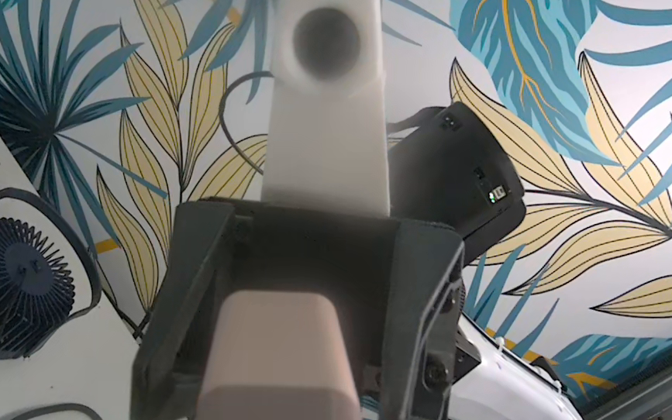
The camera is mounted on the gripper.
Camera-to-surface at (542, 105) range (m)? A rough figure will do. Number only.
0.70

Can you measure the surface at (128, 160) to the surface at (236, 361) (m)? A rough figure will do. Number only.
0.72

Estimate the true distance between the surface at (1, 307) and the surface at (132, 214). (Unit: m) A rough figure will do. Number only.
0.29

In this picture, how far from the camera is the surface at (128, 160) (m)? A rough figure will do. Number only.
0.74

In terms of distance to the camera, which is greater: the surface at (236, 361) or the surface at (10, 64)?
surface at (10, 64)

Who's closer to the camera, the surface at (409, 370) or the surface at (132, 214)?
surface at (409, 370)

